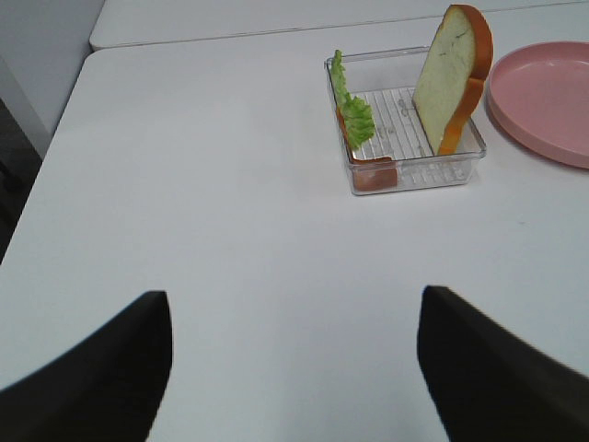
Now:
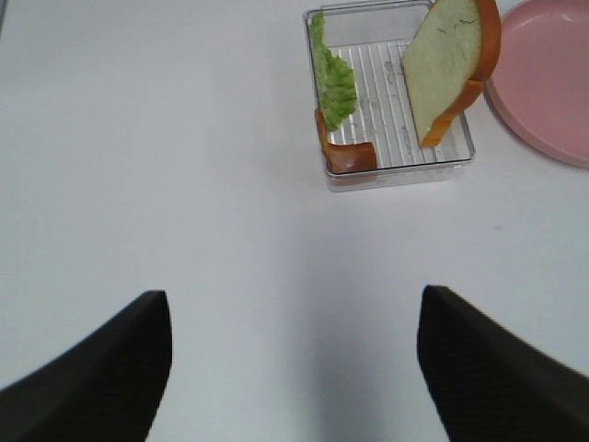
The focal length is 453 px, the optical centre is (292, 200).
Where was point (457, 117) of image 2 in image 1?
[467, 124]
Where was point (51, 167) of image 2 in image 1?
[102, 183]
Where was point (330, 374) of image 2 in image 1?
[361, 353]
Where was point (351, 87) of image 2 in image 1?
[368, 118]
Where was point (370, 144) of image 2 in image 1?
[389, 157]
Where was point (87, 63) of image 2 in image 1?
[142, 112]
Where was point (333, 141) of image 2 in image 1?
[355, 156]
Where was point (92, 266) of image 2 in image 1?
[129, 259]
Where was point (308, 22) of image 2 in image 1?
[329, 67]
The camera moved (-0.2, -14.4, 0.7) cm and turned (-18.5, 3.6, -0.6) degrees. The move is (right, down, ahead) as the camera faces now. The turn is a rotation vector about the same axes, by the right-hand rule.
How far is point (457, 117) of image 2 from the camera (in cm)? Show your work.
Match in image 1: (467, 124)
Lens distortion: small
With the camera's turn undone = (467, 124) rotated by (18.5, -3.6, 0.6) degrees = (454, -35)
Disparity in y = -35 - 117 = -152 px
Pixels from centre = -35 - 200 = -235 px
Depth = (focal length * move down - pixels from centre * move ahead) / disparity = (453 * (-14.4) - (-235) * 0.7) / (-152) = (-6523.2 - (-164.5)) / (-152) = -6358.7 / (-152) = 41.8 cm
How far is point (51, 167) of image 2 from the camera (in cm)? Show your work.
Match in image 1: (102, 183)
Lens distortion: small
With the camera's turn undone = (102, 183) rotated by (18.5, -3.6, 0.6) degrees = (54, 24)
Disparity in y = 24 - 167 = -143 px
Pixels from centre = 24 - 200 = -176 px
Depth = (focal length * move down - pixels from centre * move ahead) / disparity = (453 * (-14.4) - (-176) * 0.7) / (-143) = (-6523.2 - (-123.2)) / (-143) = -6400 / (-143) = 44.8 cm
